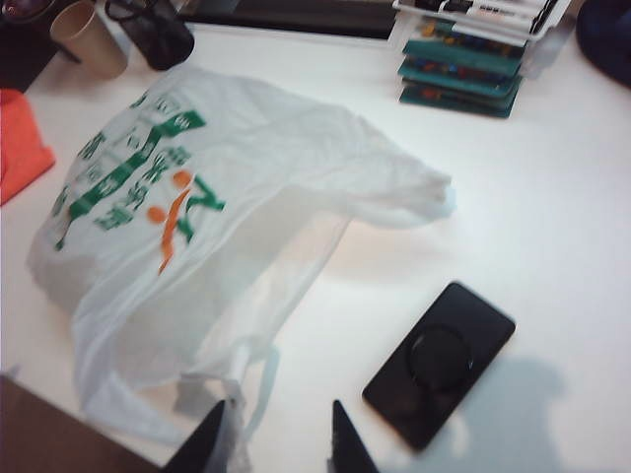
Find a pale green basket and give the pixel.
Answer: I can't find the pale green basket in this picture.
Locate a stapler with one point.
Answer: I can't find the stapler in this picture.
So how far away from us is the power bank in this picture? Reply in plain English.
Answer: Roughly 402 millimetres.
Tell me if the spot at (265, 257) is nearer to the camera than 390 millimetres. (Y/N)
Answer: N
